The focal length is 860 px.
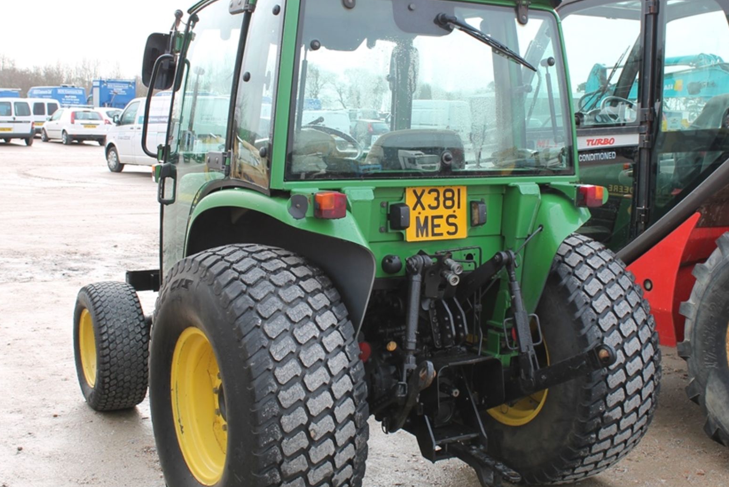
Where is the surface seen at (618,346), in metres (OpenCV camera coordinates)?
(1.04, 0.42, 3.52)

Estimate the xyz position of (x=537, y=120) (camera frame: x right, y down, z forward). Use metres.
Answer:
(0.78, -0.55, 3.84)

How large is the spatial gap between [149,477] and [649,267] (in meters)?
2.92

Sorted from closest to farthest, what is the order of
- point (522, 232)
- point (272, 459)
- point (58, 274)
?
point (272, 459) < point (522, 232) < point (58, 274)

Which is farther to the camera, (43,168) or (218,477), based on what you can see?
(43,168)

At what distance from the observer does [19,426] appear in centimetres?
470

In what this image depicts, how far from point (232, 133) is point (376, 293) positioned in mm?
901

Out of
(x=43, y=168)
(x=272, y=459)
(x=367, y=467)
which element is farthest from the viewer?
(x=43, y=168)

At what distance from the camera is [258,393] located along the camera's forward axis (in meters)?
2.89

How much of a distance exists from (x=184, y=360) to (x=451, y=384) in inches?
44.2

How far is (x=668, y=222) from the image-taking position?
4906 mm

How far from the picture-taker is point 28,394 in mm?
5196

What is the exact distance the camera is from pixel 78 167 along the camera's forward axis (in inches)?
899

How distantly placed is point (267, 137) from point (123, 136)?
1872 cm

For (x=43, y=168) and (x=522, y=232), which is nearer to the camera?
(x=522, y=232)

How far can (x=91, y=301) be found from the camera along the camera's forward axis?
4820 mm

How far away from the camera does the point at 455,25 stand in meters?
3.55

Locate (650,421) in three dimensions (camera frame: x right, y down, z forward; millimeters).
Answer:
(1225, 760, 3693)

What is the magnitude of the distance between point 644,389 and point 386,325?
1.11 metres

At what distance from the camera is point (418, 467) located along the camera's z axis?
4280 millimetres

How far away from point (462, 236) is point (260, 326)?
3.25 feet

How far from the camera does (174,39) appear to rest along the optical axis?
433 cm

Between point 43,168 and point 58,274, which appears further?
point 43,168
